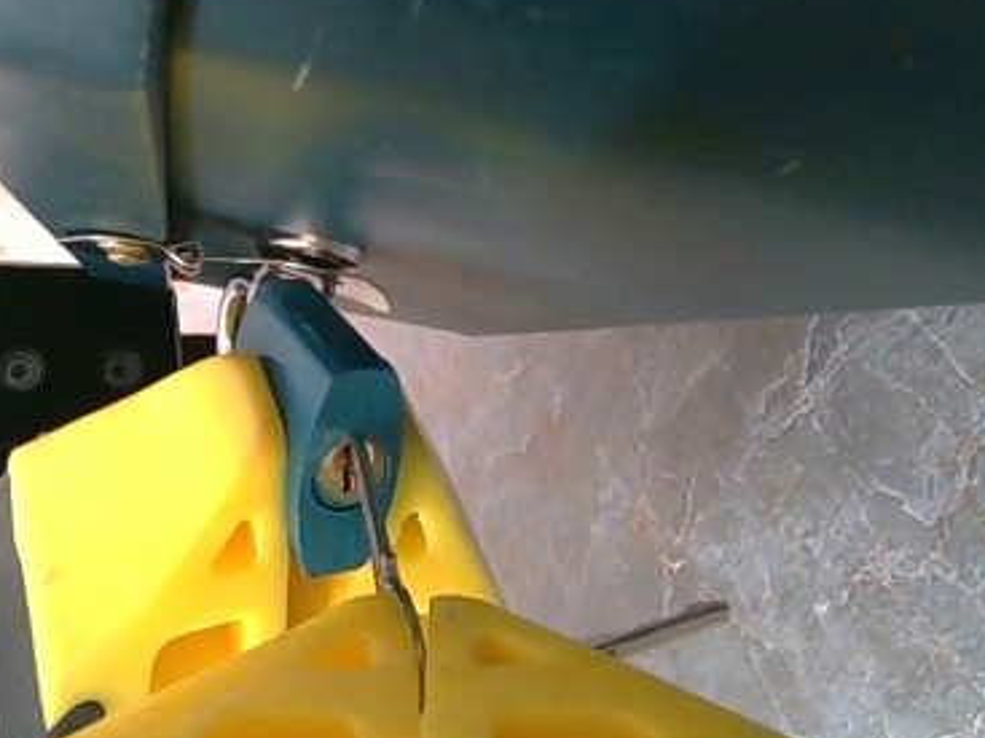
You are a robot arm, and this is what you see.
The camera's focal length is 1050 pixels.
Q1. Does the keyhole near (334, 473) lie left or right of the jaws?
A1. left

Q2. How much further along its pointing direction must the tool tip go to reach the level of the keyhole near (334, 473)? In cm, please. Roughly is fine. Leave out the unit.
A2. 2

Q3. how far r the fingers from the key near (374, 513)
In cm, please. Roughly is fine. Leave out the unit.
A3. 2

